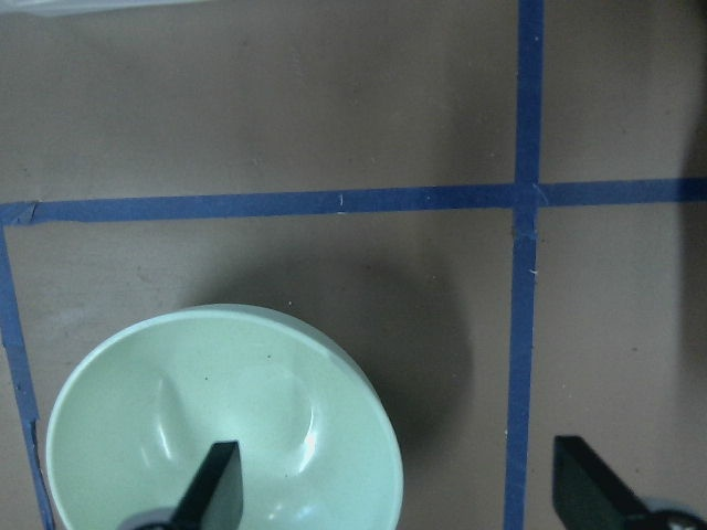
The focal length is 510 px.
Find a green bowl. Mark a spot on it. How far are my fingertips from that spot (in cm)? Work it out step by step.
Where the fingertips would meet: pixel (393, 449), depth ≈ 16.0 cm
Green bowl: pixel (222, 409), depth ≈ 24.3 cm
Forward = object depth - fingertip depth = 24.3 - 16.0 = 8.3 cm
Right of the fingertips ≈ -7.5 cm
Down from the fingertips ≈ 1.1 cm
Total distance = √(forward² + right² + down²) = √(8.3² + (-7.5)² + 1.1²) = 11.2 cm
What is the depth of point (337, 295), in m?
0.230
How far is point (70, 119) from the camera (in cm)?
21.8
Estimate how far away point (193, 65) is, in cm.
21.0
